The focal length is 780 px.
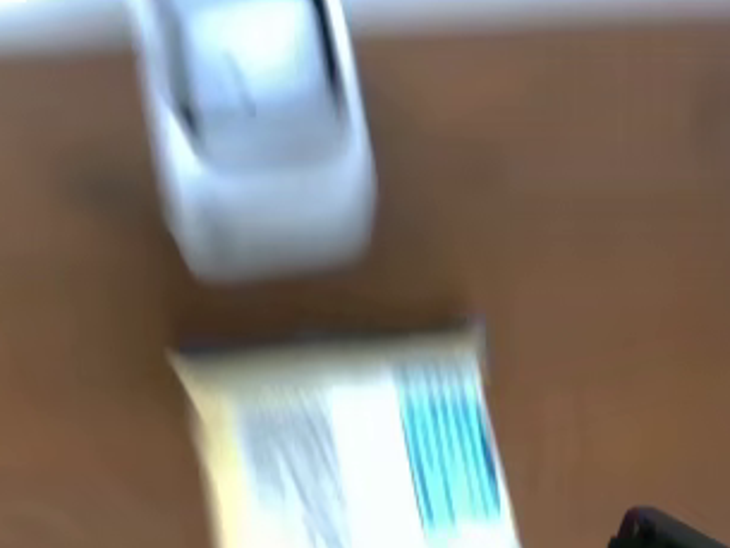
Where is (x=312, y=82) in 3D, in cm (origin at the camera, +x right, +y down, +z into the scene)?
(-2.4, -8.3, 33.8)

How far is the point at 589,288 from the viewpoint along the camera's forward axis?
1.322 feet

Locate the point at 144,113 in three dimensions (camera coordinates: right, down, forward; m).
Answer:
(-0.117, -0.085, 0.400)

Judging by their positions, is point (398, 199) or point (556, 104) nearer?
point (398, 199)

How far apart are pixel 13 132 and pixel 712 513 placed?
37.5 cm

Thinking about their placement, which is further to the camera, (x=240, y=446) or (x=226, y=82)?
(x=226, y=82)

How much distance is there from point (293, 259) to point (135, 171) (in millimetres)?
94

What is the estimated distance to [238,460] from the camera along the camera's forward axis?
0.296 metres

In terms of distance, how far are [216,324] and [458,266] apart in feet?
0.401

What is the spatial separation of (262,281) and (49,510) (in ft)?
0.467

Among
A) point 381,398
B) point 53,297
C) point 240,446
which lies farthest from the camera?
point 53,297

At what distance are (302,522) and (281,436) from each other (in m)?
0.033

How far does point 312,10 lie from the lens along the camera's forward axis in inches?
13.33

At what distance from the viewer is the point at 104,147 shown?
1.272 ft

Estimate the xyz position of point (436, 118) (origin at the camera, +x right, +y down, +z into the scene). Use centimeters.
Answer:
(3.6, -8.3, 43.1)

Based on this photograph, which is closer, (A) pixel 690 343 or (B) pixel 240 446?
(B) pixel 240 446

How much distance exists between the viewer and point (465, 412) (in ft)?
1.071

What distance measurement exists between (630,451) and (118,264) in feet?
0.817

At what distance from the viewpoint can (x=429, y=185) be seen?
0.412 m

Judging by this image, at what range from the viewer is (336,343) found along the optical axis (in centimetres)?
35.9

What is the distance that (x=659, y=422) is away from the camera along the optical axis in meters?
0.379

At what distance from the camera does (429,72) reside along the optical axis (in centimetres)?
44.4

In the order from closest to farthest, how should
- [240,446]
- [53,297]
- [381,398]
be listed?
1. [240,446]
2. [381,398]
3. [53,297]
